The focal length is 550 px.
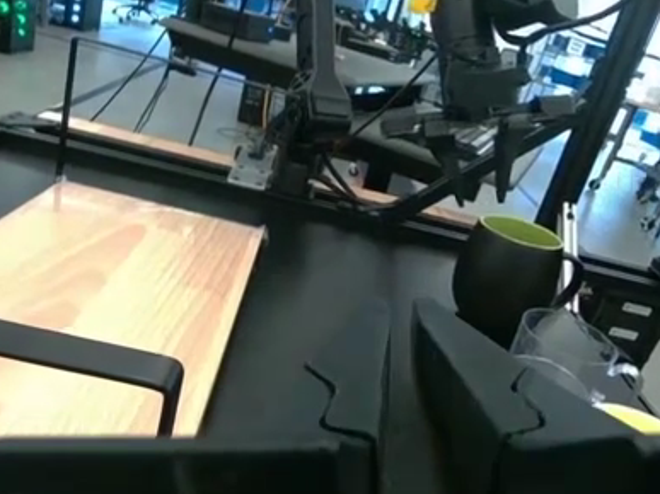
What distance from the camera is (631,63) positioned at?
68.4cm

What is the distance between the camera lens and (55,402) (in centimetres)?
30.0

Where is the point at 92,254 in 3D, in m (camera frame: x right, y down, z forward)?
(-0.187, 0.006, 0.442)

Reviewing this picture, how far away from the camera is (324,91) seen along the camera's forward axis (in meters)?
0.687

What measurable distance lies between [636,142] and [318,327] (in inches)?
195.45

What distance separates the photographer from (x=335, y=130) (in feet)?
2.310

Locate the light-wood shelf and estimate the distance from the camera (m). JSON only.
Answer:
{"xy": [57, 287], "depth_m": 0.393}

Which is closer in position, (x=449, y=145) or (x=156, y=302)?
(x=156, y=302)

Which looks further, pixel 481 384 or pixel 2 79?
pixel 2 79

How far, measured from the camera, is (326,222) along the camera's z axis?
2.436ft

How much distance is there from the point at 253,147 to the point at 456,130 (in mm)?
347

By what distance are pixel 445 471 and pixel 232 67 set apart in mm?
1146

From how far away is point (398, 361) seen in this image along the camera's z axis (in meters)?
0.491

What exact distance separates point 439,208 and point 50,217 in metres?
0.584

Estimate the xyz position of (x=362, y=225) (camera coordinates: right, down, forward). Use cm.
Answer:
(4.6, -3.0, 77.0)

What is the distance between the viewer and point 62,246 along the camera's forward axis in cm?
44.1

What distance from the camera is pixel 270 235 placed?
66.2 cm

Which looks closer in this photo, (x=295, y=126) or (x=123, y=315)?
(x=123, y=315)
